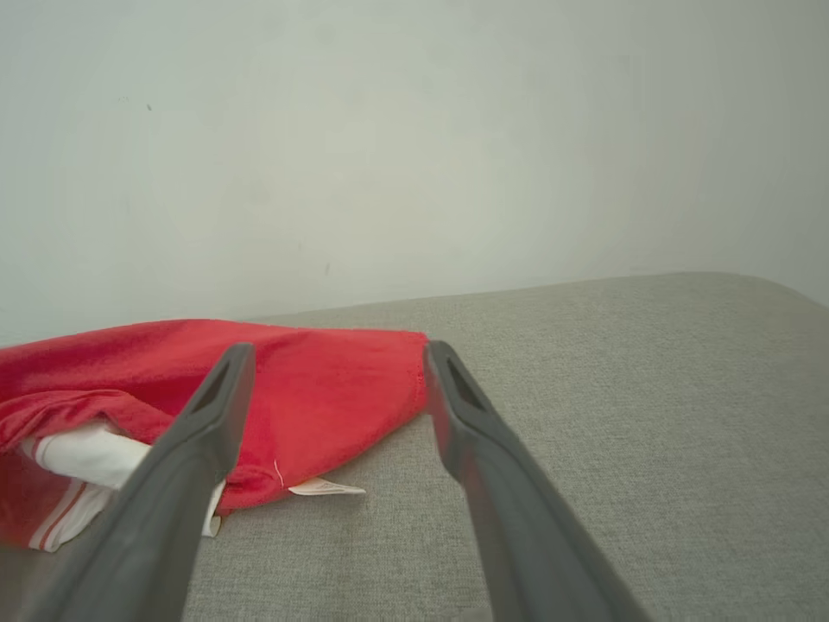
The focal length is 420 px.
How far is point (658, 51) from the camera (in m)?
0.451
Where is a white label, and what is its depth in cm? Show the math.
Pixel: (316, 486)
Edges: (292, 486), (354, 486)
Size in the image = 354 - 292 = 62 px
Actual size ≈ 3.4 cm
Distance = focal length · actual size / size in the image = 420 · 3.4 / 62 = 23.0 cm
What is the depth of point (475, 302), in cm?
41.9
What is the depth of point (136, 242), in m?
0.620
